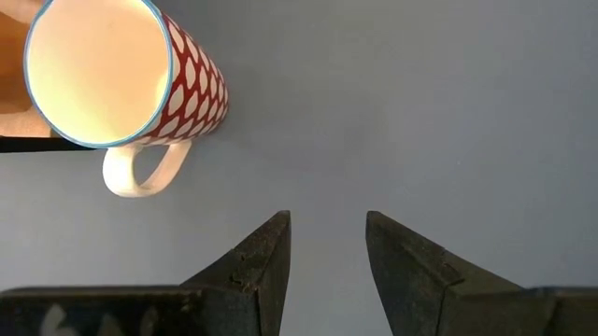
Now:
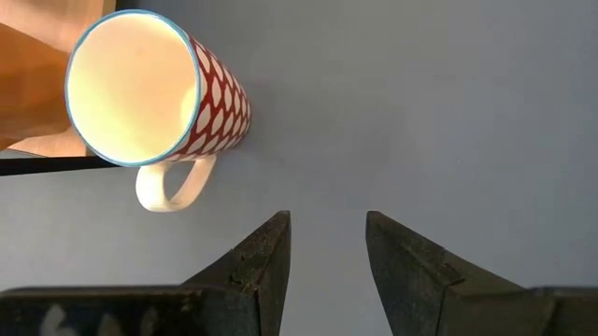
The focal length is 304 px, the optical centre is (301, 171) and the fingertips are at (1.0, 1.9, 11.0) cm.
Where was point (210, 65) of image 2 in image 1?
[185, 45]
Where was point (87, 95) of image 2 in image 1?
[49, 71]
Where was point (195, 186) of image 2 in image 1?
[168, 171]
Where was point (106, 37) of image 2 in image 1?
[71, 10]
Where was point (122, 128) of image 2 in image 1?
[88, 107]
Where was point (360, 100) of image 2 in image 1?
[342, 91]
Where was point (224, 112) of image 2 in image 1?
[199, 95]
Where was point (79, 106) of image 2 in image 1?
[40, 82]
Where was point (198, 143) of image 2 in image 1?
[170, 126]
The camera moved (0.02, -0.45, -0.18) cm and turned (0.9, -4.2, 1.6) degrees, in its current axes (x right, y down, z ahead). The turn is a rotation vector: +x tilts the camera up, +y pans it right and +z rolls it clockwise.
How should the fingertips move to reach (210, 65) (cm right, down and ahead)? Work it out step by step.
In image 1: (185, 45)
Lens distortion: small
Without the rotation = (185, 45) rotated by (-0.9, 4.2, -1.6) degrees = (207, 56)
Disparity in y = 56 − 65 = -9 px, too small to triangulate
Estimated depth ≈ 15.5 cm
Right of the camera = (x − centre x) × depth / focal length = (210 − 301) × 15.5 / 304 = -4.6 cm
Down from the camera = (y − centre y) × depth / focal length = (65 − 171) × 15.5 / 304 = -5.4 cm
Offset = (right, down, depth) − fingertips = (-4.6, -5.4, 15.5) − (1.0, 1.9, 11.0) = (-5.6, -7.3, 4.5) cm
Between the fingers? no
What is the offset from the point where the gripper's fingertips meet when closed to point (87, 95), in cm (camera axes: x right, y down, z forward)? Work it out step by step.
In image 1: (49, 71)
Lens distortion: small
Without the rotation = (49, 71) rotated by (-0.9, 4.2, -1.6) degrees = (83, 88)
Disparity in y = 88 − 95 = -7 px, too small to triangulate
Estimated depth ≈ 15.4 cm
Right of the camera ≈ -11.0 cm
Down from the camera ≈ -3.9 cm
Offset = (right, down, depth) − fingertips = (-11.0, -3.9, 15.4) − (1.0, 1.9, 11.0) = (-12.0, -5.8, 4.4) cm
Between the fingers? no
